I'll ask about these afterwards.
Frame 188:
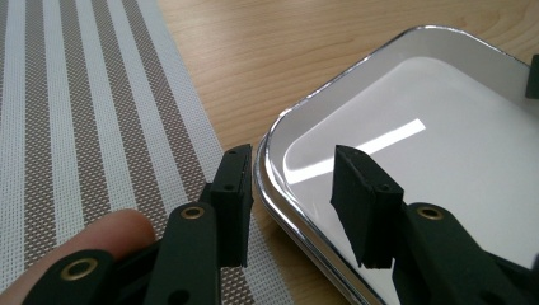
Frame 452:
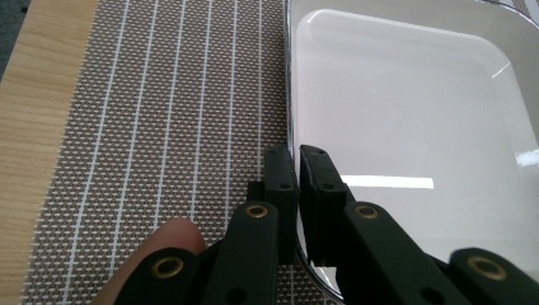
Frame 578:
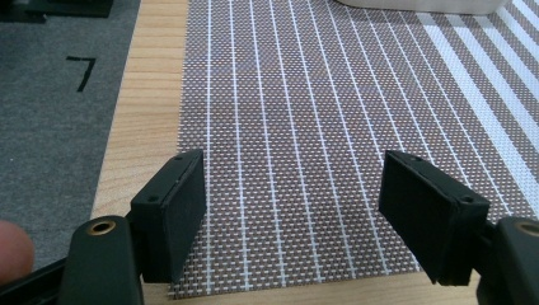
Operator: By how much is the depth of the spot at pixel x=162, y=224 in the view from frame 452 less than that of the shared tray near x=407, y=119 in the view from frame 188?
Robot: 81 millimetres
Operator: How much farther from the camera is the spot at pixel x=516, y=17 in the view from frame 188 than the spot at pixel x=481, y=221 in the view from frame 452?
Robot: 164 millimetres
